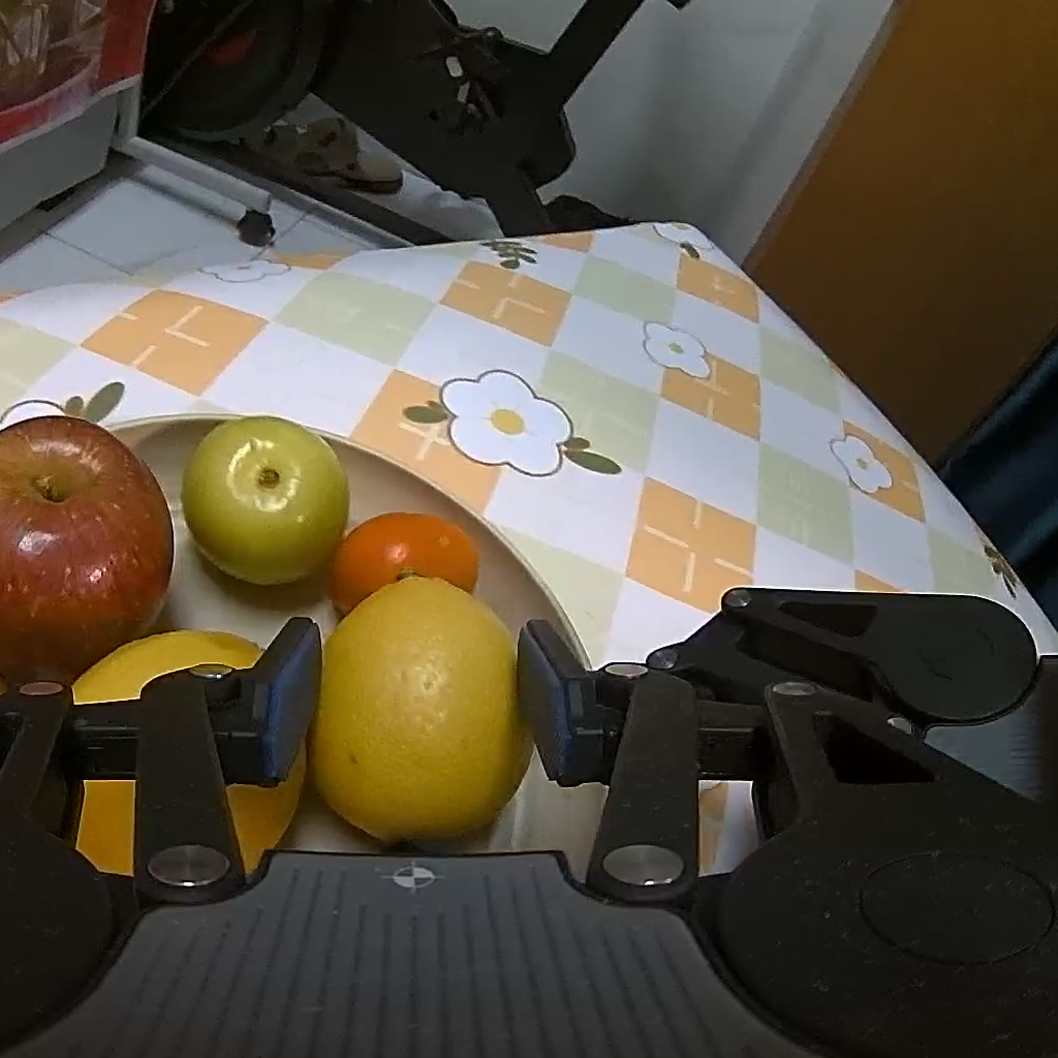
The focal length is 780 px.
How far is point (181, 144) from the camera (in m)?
1.18
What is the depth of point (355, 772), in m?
0.14
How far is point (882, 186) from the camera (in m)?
0.60
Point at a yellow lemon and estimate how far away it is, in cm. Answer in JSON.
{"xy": [416, 734], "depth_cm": 13.9}
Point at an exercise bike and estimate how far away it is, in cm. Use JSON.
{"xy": [255, 25], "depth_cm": 101.4}
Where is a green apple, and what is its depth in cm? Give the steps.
Position in the image: (267, 491)
Edge pixels: (265, 416), (265, 585)
Span in pixels = 585 - 416 = 169 px
Real span ≈ 4.6 cm
Distance from the camera = focal length * real span / span in pixels = 780 * 4.6 / 169 = 21.2 cm
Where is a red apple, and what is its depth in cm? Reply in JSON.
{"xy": [55, 524], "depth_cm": 16.0}
